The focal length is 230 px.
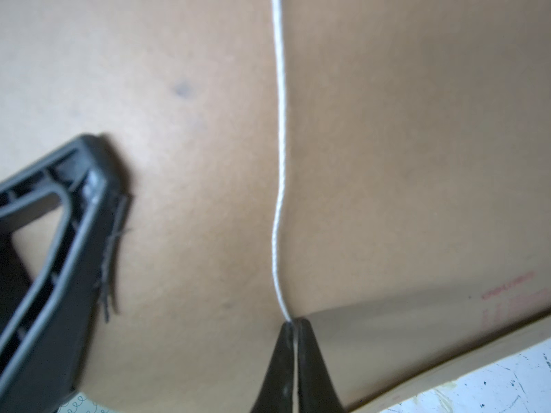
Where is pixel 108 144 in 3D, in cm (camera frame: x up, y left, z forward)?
(1.4, 4.0, 5.8)

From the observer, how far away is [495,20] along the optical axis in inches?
2.07

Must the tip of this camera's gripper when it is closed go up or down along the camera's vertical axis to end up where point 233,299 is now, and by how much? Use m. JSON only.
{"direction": "up", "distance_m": 0.018}

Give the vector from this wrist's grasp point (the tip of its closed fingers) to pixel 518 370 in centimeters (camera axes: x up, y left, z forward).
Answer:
(-15.3, -31.3, 18.9)

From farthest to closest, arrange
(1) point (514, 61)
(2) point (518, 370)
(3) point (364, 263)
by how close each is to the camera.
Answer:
(2) point (518, 370)
(3) point (364, 263)
(1) point (514, 61)

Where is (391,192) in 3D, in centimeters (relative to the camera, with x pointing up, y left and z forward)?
(0.4, -3.7, 7.1)

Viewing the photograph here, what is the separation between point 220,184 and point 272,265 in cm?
3.4

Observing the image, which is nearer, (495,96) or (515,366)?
(495,96)

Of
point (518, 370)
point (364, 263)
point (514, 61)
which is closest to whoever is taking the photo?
point (514, 61)

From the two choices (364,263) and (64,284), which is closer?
(64,284)

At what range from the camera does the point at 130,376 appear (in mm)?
93

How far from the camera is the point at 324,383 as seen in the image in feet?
0.21

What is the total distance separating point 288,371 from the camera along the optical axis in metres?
0.07

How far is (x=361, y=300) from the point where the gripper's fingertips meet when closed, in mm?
31

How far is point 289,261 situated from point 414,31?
0.232 feet

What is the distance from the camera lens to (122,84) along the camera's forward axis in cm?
5.4

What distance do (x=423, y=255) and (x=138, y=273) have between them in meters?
0.10

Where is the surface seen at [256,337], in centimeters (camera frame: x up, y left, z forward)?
(-4.9, 0.7, 9.6)

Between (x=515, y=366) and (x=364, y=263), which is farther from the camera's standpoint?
(x=515, y=366)

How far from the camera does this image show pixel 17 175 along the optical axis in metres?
0.06

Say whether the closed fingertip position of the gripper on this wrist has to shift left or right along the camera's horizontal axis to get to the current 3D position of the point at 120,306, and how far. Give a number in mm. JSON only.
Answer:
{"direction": "left", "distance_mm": 56}

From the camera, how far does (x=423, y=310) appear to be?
0.11m

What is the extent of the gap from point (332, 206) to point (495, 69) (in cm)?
5.5

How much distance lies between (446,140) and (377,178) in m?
0.02

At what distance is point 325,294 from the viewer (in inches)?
3.64

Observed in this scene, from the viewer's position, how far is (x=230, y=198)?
0.217ft

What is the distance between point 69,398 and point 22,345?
0.03m
